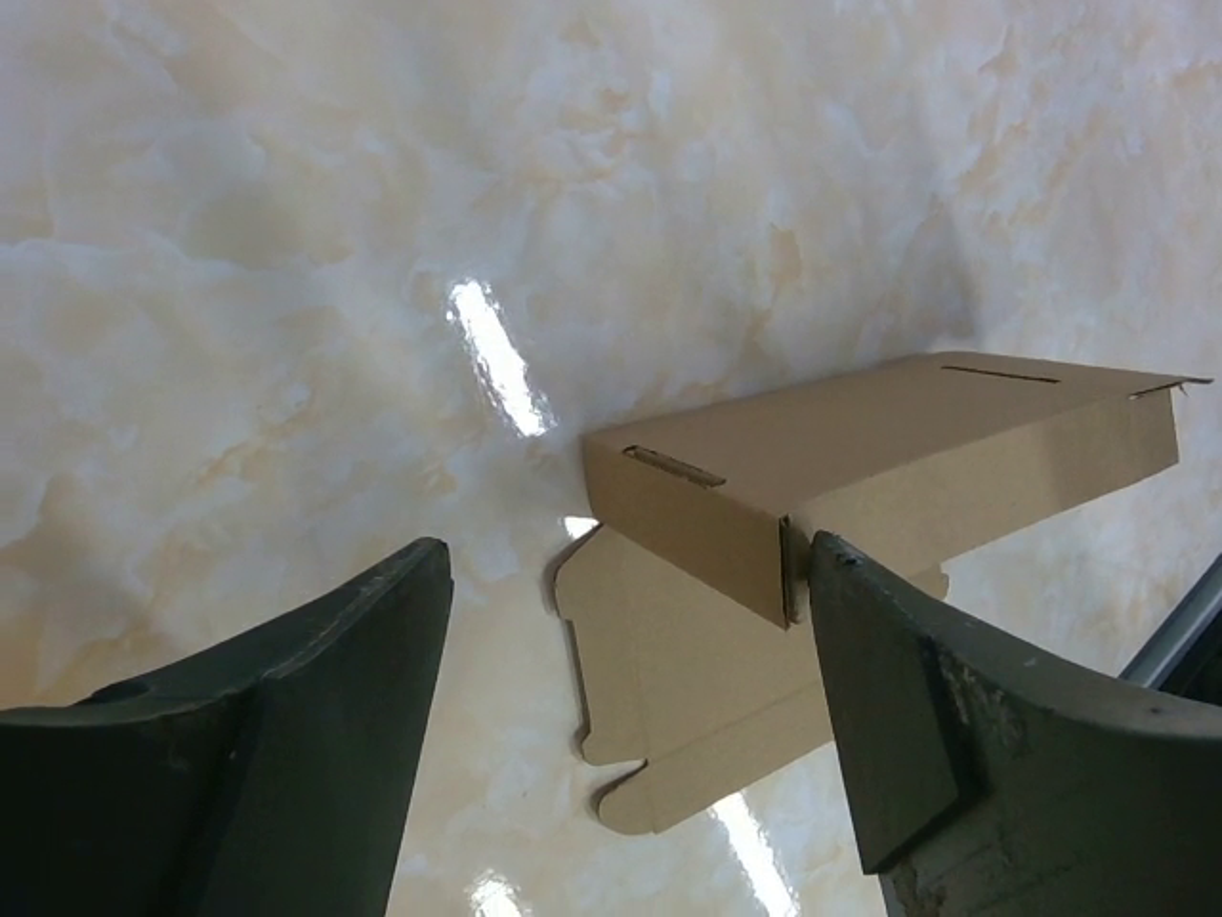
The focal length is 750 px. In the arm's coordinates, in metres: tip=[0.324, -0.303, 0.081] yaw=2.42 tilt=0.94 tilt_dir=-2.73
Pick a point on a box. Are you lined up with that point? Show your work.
Box: pixel (860, 449)
Spot straight below the gripper: (508, 519)
Gap right in the picture ≈ 0.064 m
Gap up in the picture ≈ 0.019 m
Picture right, in the arm's axes = (cos(yaw), sin(yaw)) = (cos(2.42), sin(2.42)) = (-0.751, 0.661)
Picture up, in the arm's axes = (-sin(yaw), cos(yaw)) = (-0.661, -0.751)
Move = gap right × picture right + gap up × picture up = 0.064 × (-0.751, 0.661) + 0.019 × (-0.661, -0.751) = (-0.061, 0.028) m
Goal = tip + move = (0.324, -0.303) + (-0.061, 0.028) = (0.263, -0.275) m
Length of the move = √((-0.061)² + 0.028²) = 0.067 m
Lined up (within 0.02 m)? 0.067 ≥ 0.02, so no
